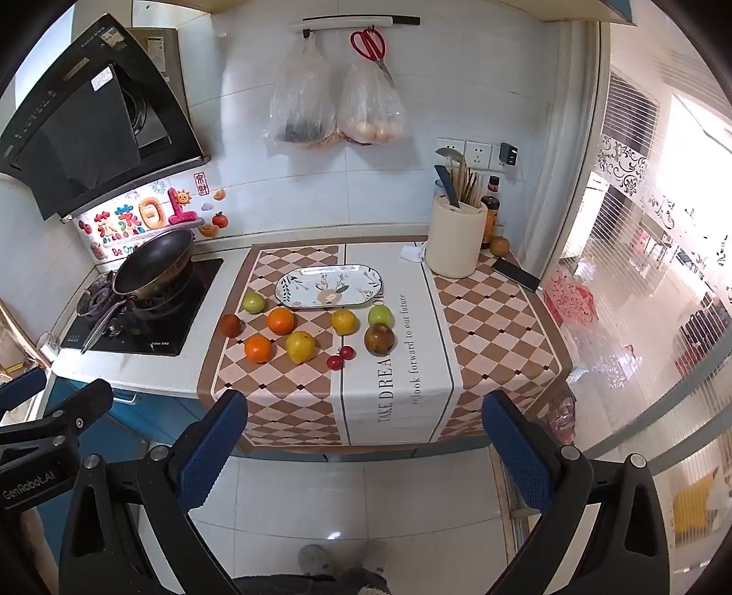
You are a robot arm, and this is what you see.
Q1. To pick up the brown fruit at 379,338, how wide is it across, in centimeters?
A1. 6.4cm

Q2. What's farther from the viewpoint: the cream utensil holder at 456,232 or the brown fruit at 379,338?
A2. the cream utensil holder

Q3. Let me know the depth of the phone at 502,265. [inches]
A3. 31.6in

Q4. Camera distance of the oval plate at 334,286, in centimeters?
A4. 75.1cm

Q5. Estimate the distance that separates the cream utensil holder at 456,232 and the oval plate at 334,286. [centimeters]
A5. 35.1cm

